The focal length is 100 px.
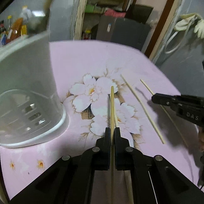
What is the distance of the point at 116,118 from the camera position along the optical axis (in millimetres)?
158

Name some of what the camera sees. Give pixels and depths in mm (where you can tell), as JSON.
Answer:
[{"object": "pink floral cloth", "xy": [82, 62], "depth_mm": 242}, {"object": "open doorway", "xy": [118, 20]}, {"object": "holder", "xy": [24, 97]}]

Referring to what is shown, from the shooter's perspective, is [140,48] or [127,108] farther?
[140,48]

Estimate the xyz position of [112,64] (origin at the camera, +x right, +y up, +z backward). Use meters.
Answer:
(0.028, 0.110, -0.261)

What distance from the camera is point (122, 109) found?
0.17 metres

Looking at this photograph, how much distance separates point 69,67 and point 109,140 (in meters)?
0.20

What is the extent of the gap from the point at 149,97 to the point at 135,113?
0.07m

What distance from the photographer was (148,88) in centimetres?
21.2

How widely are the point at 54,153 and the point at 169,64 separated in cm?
102.7

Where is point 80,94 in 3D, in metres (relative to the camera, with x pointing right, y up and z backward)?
(-0.040, 0.015, -0.179)

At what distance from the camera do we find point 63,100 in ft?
0.55

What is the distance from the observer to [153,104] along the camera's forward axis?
19.6cm

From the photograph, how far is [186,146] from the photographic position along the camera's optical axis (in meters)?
0.14

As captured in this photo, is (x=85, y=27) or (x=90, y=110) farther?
(x=85, y=27)

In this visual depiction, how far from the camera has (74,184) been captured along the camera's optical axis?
0.132 ft

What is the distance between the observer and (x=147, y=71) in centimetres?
27.6

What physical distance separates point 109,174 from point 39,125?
0.11 meters

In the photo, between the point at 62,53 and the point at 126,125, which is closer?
the point at 126,125
